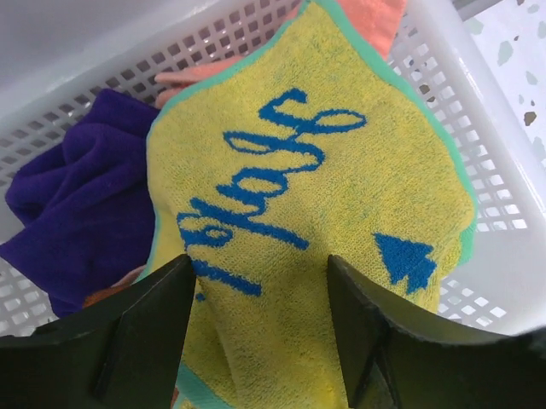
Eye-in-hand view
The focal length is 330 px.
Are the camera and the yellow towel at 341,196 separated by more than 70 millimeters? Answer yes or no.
Yes
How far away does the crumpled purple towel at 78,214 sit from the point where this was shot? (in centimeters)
18.0 centimeters
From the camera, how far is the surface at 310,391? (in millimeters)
139 millimeters
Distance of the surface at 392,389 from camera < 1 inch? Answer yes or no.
No
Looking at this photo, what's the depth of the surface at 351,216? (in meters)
0.155 meters
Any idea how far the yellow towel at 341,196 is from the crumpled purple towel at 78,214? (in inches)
5.6 inches
